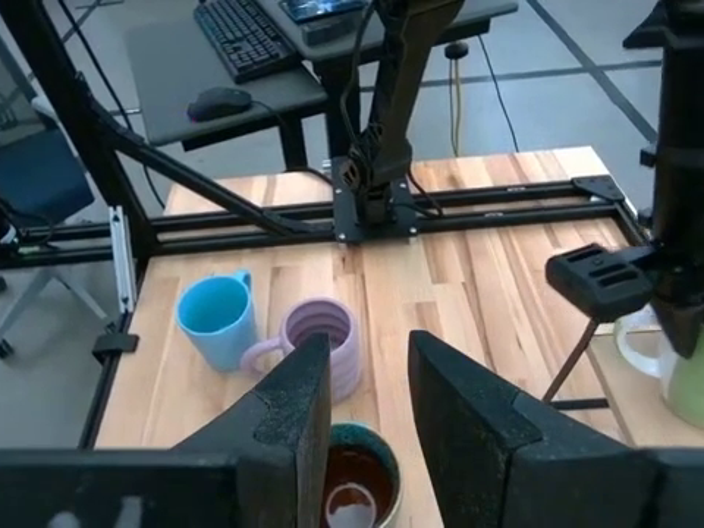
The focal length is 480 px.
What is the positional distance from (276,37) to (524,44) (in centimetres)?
250.4

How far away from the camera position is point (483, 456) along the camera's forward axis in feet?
0.225

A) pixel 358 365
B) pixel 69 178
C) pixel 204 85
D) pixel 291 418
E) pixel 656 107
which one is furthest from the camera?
pixel 656 107

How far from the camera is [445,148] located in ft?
7.095

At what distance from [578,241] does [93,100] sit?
27.04 inches

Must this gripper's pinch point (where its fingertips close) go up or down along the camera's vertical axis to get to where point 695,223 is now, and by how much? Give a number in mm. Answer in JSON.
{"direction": "up", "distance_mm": 42}

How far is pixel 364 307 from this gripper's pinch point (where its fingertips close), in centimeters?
54.7

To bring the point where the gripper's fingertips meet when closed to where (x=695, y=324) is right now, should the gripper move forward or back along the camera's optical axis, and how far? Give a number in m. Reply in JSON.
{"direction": "forward", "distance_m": 0.205}

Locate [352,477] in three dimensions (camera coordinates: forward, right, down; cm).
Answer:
(47.4, 0.0, 21.4)

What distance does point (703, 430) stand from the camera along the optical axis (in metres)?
0.377

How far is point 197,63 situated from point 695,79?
1.032m

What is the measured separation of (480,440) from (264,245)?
689mm

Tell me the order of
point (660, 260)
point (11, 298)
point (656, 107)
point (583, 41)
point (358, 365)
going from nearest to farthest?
1. point (660, 260)
2. point (358, 365)
3. point (11, 298)
4. point (656, 107)
5. point (583, 41)

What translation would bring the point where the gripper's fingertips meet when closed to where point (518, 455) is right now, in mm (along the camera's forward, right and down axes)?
(-50, 15, 5)

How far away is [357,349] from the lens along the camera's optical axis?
0.521m

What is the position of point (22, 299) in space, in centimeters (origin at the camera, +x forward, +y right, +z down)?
(164.3, -118.7, 13.0)

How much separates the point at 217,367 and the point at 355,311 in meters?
0.195

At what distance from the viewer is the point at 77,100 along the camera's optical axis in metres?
0.542

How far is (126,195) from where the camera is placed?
2.143 feet

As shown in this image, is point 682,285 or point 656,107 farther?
point 656,107

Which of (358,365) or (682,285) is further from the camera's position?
(358,365)

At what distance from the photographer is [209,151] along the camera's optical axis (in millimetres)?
2221

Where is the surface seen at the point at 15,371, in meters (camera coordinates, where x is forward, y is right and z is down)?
(1.564, -1.158, 0.371)

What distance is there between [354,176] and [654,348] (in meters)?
0.423

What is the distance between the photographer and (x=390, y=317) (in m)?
0.641

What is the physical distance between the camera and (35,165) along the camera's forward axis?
4.871ft

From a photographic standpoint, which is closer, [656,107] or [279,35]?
[279,35]
